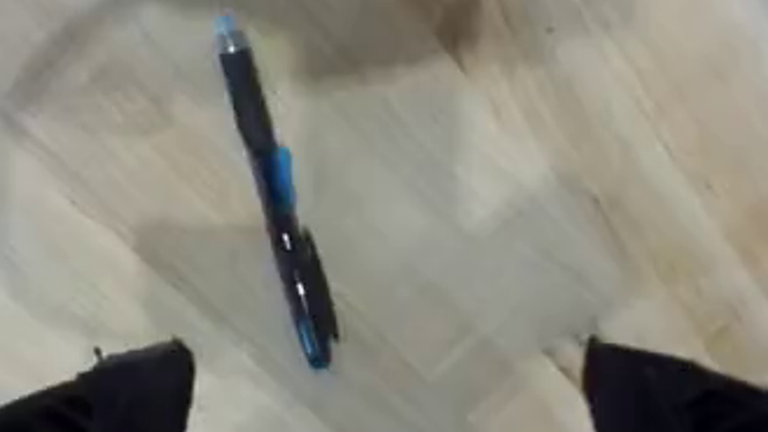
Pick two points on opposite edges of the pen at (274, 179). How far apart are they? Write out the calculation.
Physical size ≈ 13.7 cm
Endpoints: (227, 14), (327, 364)
Size in pixels = √((327 - 227)² + (364 - 14)²) = 364 px
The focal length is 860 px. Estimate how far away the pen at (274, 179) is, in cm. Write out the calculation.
Distance = focal length × physical size / size in pixels = 860 × 13.7 / 364 = 32.4 cm
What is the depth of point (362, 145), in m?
0.321
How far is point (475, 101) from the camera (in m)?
0.322
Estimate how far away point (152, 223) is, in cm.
31.8
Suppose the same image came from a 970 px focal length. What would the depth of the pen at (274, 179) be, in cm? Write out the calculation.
Distance = focal length × physical size / size in pixels = 970 × 13.7 / 364 = 36.5 cm
